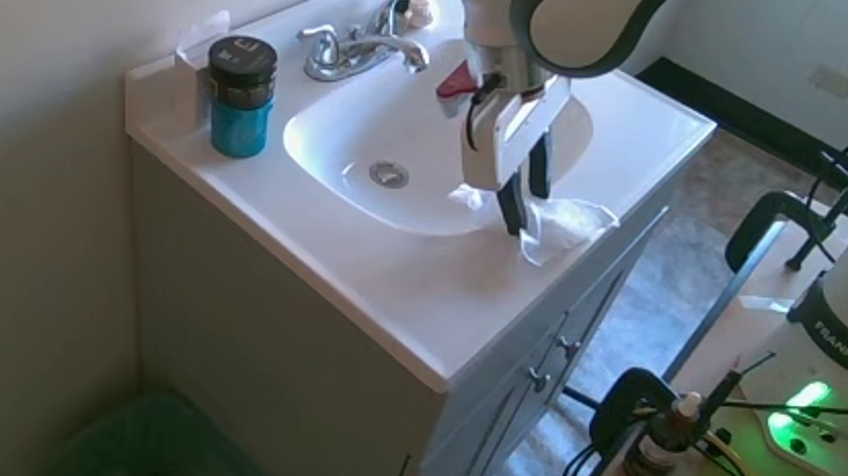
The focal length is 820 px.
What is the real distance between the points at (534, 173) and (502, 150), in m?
0.150
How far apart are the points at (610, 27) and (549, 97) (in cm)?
23.0
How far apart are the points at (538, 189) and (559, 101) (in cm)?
10.4
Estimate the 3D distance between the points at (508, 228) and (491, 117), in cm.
16.7
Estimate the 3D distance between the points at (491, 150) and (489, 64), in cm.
8.1
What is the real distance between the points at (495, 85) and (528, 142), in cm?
8.2
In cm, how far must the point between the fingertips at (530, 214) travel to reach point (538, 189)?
3.4
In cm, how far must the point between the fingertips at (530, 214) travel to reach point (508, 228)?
4.1
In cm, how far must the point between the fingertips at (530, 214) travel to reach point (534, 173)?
4.5
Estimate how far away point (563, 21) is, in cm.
60.6
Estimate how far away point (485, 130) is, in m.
0.735
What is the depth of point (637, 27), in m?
0.598
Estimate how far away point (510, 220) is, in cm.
84.6
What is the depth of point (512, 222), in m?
0.847
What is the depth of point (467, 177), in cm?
76.7
